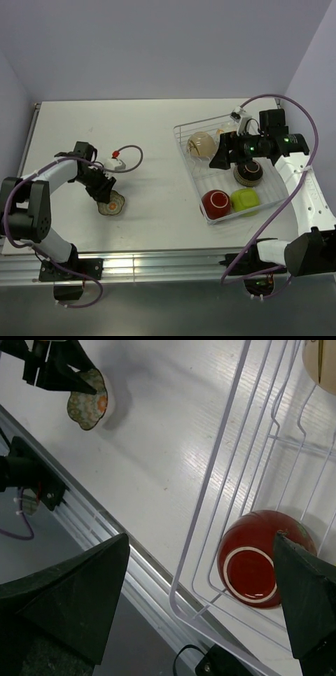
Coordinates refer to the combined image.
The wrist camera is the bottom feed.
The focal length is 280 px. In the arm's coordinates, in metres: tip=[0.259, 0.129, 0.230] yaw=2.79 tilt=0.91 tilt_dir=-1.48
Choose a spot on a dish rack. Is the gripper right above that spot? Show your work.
Dish rack: pixel (218, 480)
Spot straight below the gripper: (293, 509)
Error right in the image ≈ -0.106 m
Error up in the image ≈ 0.036 m
Image right, in the arm's axes = (cos(yaw), sin(yaw)) = (cos(2.79), sin(2.79)) = (-0.939, 0.344)
Image up, in the arm's axes = (-sin(yaw), cos(yaw)) = (-0.344, -0.939)
Move = error right * image right + error up * image up = -0.106 * (-0.939, 0.344) + 0.036 * (-0.344, -0.939) = (0.087, -0.070) m
New position = tip + move = (0.259, 0.129) + (0.087, -0.070) = (0.346, 0.059) m
Length of the move = sqrt(0.087^2 + (-0.070)^2) = 0.112 m
Lined up (within 0.02 m)? 0.112 >= 0.02, so no
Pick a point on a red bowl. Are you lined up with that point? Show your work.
Red bowl: pixel (253, 564)
Spot straight below the gripper: (293, 509)
Error right in the image ≈ -0.020 m
Error up in the image ≈ -0.050 m
Image right, in the arm's axes = (cos(yaw), sin(yaw)) = (cos(2.79), sin(2.79)) = (-0.939, 0.344)
Image up, in the arm's axes = (-sin(yaw), cos(yaw)) = (-0.344, -0.939)
Move = error right * image right + error up * image up = -0.020 * (-0.939, 0.344) + (-0.050) * (-0.344, -0.939) = (0.036, 0.040) m
New position = tip + move = (0.259, 0.129) + (0.036, 0.040) = (0.295, 0.169) m
Length of the move = sqrt(0.036^2 + 0.040^2) = 0.054 m
Lined up (within 0.02 m)? 0.054 >= 0.02, so no
